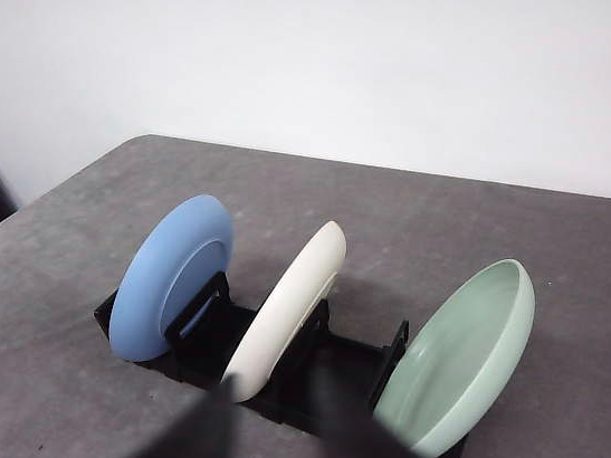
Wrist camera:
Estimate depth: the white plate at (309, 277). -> 40.8cm.
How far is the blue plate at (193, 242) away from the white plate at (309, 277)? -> 14.4cm.
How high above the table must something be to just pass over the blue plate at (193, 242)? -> 18.6cm.
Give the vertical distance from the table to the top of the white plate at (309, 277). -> 17.5cm.
